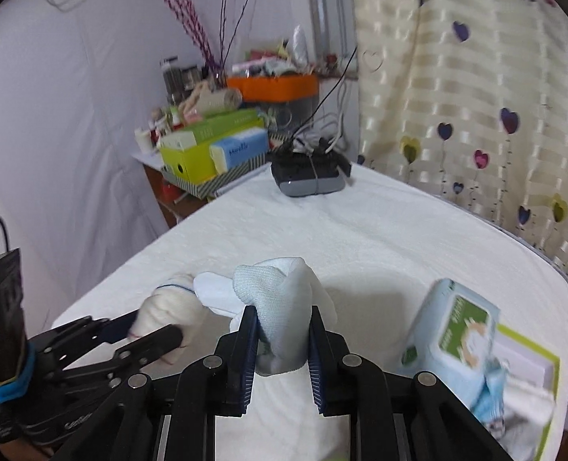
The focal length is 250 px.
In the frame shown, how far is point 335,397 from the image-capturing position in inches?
2.44

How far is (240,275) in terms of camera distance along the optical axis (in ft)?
0.415

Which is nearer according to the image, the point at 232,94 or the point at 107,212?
the point at 232,94

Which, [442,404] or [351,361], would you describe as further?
[351,361]

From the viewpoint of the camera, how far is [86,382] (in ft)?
0.290

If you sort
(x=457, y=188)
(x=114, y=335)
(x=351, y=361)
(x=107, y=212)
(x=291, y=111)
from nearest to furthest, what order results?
(x=351, y=361), (x=114, y=335), (x=457, y=188), (x=291, y=111), (x=107, y=212)

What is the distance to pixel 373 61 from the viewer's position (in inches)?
17.24

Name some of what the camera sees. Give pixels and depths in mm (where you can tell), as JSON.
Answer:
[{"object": "green-rimmed box", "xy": [531, 384]}, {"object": "bandage", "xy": [171, 312], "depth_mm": 161}]

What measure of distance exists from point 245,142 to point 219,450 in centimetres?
57.7

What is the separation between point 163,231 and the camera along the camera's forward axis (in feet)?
4.072

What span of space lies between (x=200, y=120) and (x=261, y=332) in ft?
2.284

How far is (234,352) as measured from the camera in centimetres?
8.0

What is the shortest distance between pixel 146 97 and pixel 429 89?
1.055m

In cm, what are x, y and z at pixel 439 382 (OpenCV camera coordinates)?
(5.1, 4.8, 5.8)

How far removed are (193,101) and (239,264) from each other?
0.802m

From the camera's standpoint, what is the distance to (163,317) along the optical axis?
0.516 ft

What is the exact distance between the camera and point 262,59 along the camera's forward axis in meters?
0.657

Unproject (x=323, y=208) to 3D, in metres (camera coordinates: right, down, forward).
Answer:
(0.071, -0.039, 0.443)
